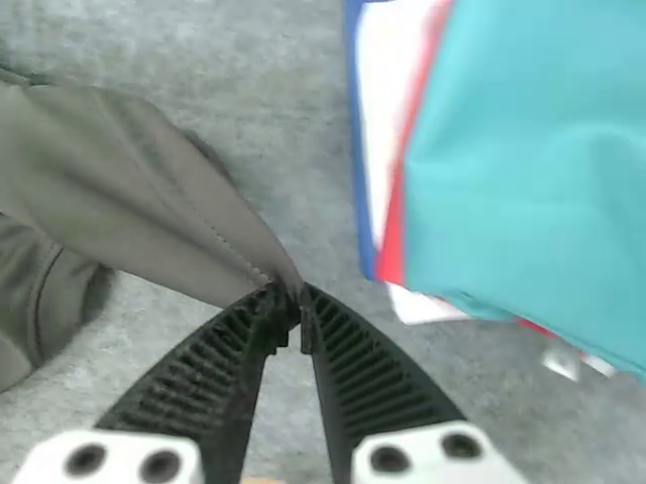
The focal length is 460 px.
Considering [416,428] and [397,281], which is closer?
[416,428]

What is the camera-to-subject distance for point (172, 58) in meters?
0.220

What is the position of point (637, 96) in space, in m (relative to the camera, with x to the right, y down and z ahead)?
(0.116, -0.051, 0.166)

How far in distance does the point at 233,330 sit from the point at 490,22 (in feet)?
0.462

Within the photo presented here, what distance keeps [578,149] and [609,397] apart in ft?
0.555

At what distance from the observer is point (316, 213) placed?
235mm

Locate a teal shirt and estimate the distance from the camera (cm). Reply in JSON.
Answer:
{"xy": [525, 151], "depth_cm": 17.0}

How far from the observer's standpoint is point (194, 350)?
0.103 m

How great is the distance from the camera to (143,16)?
217 millimetres

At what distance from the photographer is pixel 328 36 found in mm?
219

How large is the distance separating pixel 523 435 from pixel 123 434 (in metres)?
0.251

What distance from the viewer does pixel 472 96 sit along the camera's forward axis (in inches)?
6.78

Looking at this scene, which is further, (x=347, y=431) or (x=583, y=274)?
(x=583, y=274)

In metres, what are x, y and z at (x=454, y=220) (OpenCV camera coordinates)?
(0.049, -0.006, 0.164)

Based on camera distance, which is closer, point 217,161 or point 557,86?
point 557,86

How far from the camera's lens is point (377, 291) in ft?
0.802

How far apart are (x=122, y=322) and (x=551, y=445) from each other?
0.251 metres

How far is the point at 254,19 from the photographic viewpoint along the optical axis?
0.714ft
